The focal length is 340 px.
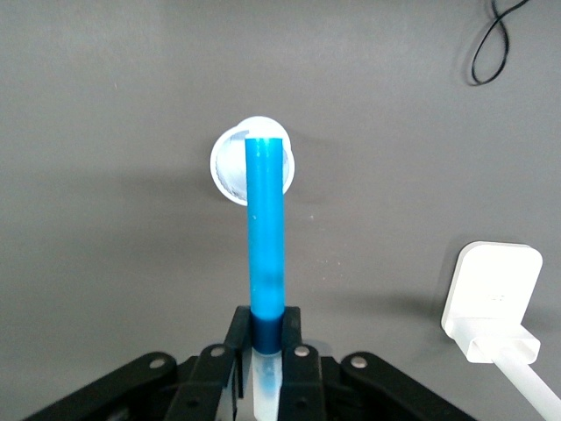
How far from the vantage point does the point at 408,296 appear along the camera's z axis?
53.4 cm

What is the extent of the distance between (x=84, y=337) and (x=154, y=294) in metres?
0.15

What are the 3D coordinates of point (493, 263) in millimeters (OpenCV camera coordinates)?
(311, 77, 498)

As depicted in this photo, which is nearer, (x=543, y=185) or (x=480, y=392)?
(x=543, y=185)

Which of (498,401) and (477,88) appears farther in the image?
(498,401)

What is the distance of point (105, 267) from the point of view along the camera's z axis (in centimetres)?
51.9

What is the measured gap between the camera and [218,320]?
550 mm

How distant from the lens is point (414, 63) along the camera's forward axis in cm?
42.1

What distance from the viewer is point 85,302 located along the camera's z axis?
0.54m

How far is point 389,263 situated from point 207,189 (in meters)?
0.29

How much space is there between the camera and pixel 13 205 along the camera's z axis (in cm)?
48.6

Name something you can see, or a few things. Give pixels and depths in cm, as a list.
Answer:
- blue marker (266, 236): 13.6 cm
- blue cup (230, 167): 42.5 cm

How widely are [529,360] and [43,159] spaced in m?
0.74

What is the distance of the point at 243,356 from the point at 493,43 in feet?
1.55

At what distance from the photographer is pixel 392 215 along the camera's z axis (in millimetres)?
488

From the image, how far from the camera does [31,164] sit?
0.47 meters

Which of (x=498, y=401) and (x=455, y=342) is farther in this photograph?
(x=498, y=401)

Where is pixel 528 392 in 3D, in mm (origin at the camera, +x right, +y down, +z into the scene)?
(306, 226, 420)
